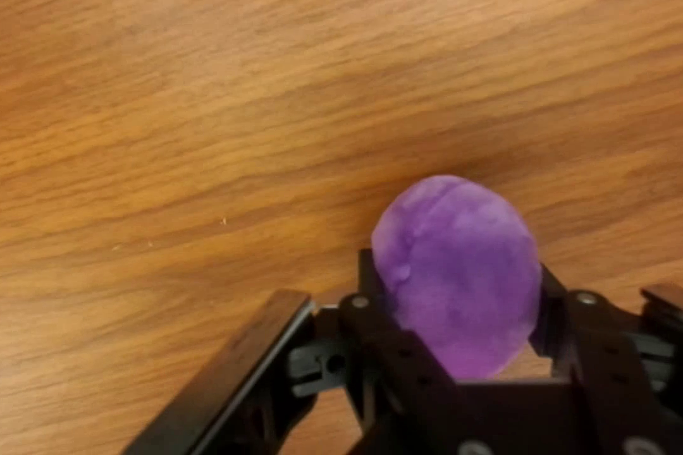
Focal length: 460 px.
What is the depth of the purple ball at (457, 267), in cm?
14.5
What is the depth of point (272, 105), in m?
0.186
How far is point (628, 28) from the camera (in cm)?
17.3
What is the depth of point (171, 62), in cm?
18.2
